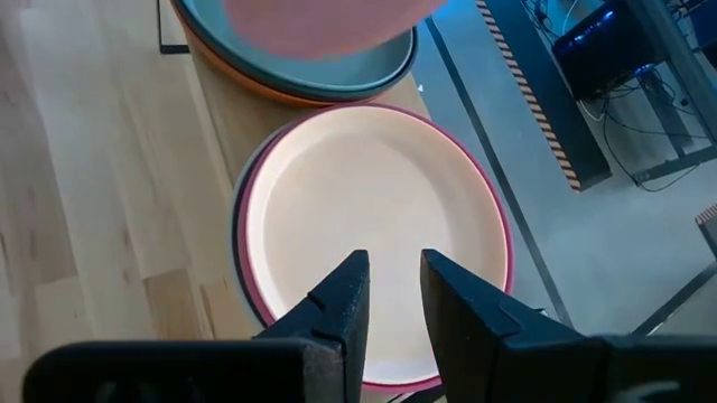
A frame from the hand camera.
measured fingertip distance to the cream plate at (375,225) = 15 cm
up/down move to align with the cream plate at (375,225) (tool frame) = down by 5 cm
